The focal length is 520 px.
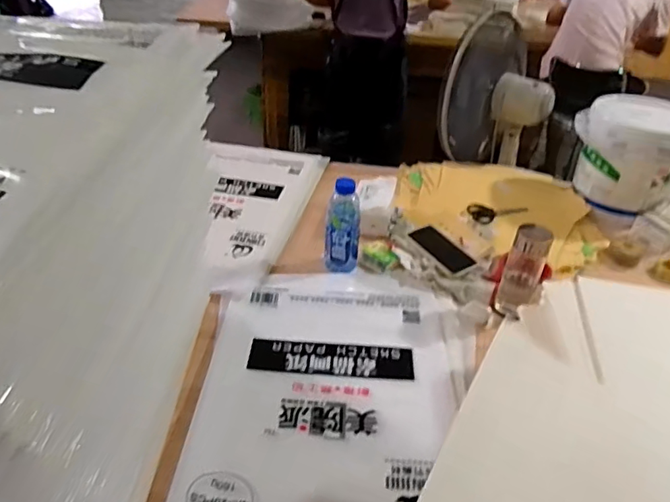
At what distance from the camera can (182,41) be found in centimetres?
64.5

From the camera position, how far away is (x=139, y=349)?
1.836 feet

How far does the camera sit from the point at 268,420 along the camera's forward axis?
0.78m

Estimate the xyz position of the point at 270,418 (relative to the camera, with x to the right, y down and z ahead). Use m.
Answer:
(-0.095, 0.248, 0.778)

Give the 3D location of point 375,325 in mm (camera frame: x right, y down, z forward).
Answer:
(73, 135, 946)

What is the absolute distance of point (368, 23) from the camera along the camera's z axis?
2.04 metres

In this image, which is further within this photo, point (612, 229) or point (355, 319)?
point (612, 229)

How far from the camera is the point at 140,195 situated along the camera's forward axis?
52.6 centimetres

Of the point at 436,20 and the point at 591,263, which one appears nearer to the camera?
the point at 591,263

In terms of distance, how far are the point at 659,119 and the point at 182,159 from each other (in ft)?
3.58

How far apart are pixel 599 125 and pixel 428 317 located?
619mm

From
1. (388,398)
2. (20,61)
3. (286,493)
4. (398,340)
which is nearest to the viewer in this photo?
(20,61)

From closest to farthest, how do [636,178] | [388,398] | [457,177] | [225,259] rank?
[388,398], [225,259], [636,178], [457,177]

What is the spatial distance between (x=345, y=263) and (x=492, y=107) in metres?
0.68

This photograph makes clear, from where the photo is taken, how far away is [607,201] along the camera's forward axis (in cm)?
122.9

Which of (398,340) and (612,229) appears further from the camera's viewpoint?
(612,229)

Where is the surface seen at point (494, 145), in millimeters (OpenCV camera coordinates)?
(447, -296, 1468)

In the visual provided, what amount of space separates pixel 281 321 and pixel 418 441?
1.046ft

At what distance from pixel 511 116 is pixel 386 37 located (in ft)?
2.96

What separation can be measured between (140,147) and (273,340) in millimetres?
476

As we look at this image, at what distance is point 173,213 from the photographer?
24.29 inches

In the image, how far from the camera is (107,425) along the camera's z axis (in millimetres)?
513

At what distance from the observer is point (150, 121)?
532 mm
